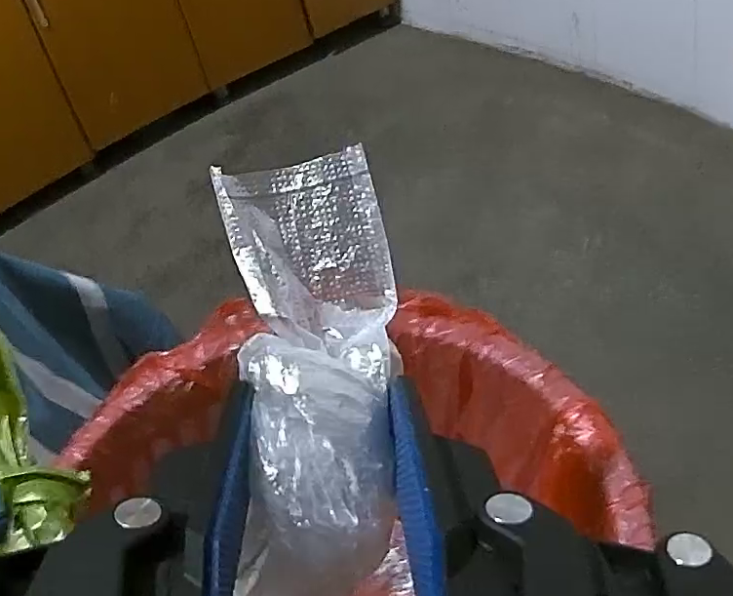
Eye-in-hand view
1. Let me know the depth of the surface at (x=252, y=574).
~10 centimeters
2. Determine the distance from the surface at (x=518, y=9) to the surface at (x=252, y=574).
~170 centimeters
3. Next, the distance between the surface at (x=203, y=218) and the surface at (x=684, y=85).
~118 centimeters
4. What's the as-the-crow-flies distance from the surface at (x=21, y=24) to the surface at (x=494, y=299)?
~139 centimeters
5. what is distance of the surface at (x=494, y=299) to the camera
~99 centimeters
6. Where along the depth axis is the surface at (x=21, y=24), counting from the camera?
~131 centimeters
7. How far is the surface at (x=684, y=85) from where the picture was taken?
~120 centimeters
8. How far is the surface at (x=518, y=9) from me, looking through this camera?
~150 centimeters
